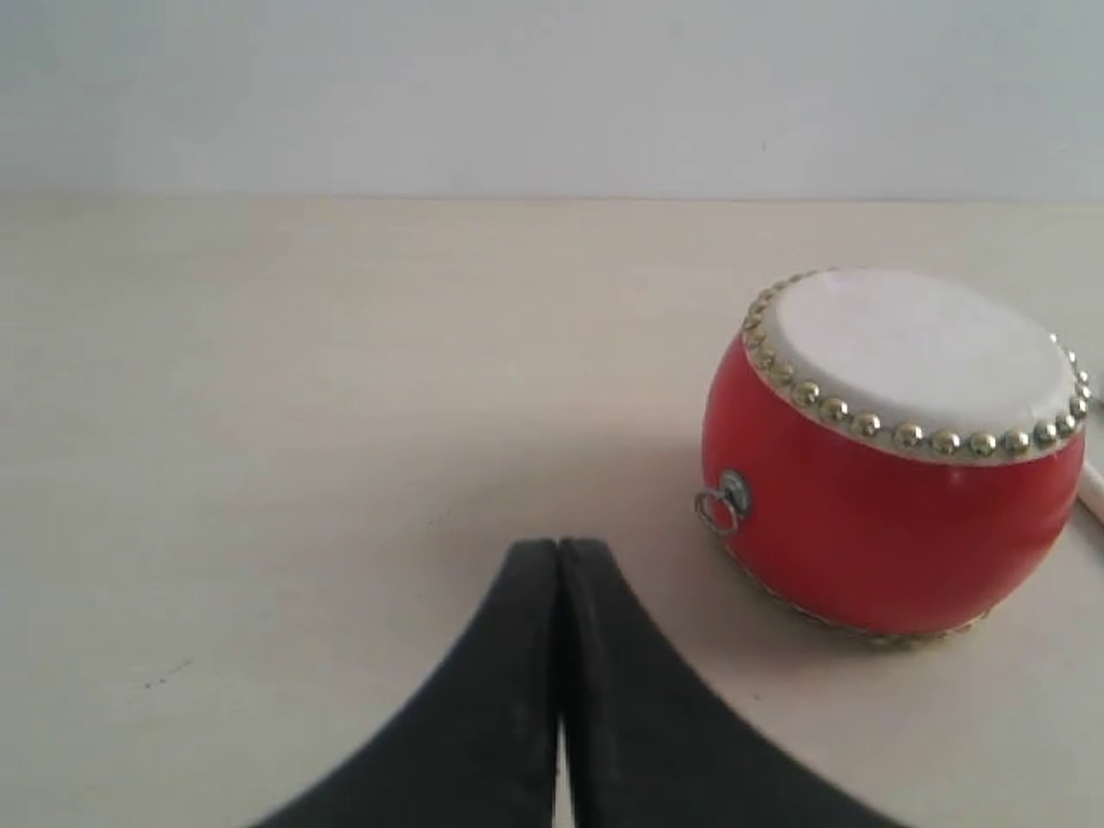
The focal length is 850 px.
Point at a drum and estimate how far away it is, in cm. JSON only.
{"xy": [894, 426], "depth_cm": 28.2}
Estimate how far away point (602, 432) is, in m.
0.44
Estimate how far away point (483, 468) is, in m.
0.41
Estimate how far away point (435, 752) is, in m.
0.07
